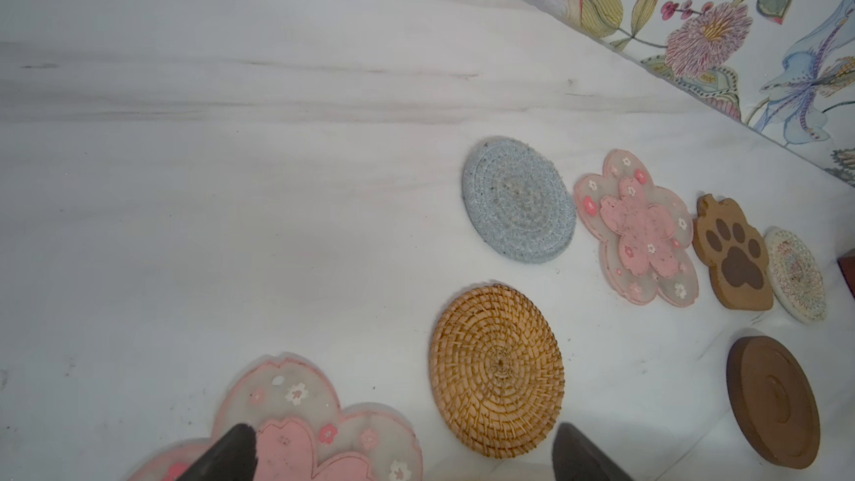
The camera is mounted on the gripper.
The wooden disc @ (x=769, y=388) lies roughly 0.42 meters from the fingertips.
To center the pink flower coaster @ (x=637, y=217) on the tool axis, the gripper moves 0.23 meters right and 0.03 meters down.
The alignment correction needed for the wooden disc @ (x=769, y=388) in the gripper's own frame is 0.35 meters right and 0.16 meters down.
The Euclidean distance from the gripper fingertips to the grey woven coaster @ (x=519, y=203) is 0.23 meters.
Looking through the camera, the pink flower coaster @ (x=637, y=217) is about 0.33 meters away.
